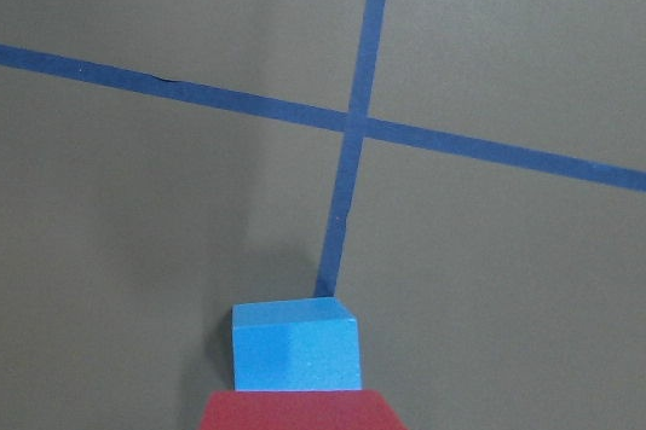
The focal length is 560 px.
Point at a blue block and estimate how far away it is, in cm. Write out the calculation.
Location: (295, 346)
Edge pixels: (234, 347), (357, 342)
Apparent span = √((357 - 234)² + (347 - 342)²) = 123 px
True span ≈ 4.9 cm
Depth = focal length · true span / apparent span = 560 · 4.9 / 123 = 22.3 cm
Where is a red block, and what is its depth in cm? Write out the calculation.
Location: (353, 418)
Edge pixels: (202, 419), (398, 419)
Apparent span = 398 - 202 = 196 px
True span ≈ 5.1 cm
Depth = focal length · true span / apparent span = 560 · 5.1 / 196 = 14.6 cm
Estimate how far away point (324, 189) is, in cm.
27.5
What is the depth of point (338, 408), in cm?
15.2
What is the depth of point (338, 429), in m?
0.141
